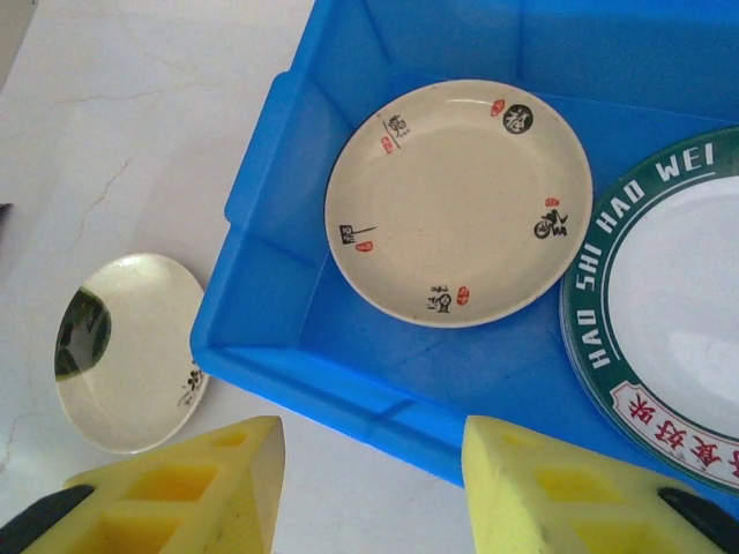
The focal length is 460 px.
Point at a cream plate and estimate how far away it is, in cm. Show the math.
Position in the image: (460, 193)
Edges: (337, 264), (579, 143)
Apparent size = √((579 − 337)² + (264 − 143)²) = 271 px
Physical size ≈ 14.8 cm
Depth = focal length × physical size ÷ apparent size = 460 × 14.8 ÷ 271 = 25.1 cm
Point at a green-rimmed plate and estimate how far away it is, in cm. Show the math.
Position in the image: (650, 289)
Edges: (650, 158), (650, 450)
Apparent size = 450 − 158 = 292 px
Physical size ≈ 14.7 cm
Depth = focal length × physical size ÷ apparent size = 460 × 14.7 ÷ 292 = 23.2 cm
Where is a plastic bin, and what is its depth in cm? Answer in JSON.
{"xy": [640, 74], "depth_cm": 24.3}
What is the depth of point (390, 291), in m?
0.26
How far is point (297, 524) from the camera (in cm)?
29.8
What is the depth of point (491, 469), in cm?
7.4
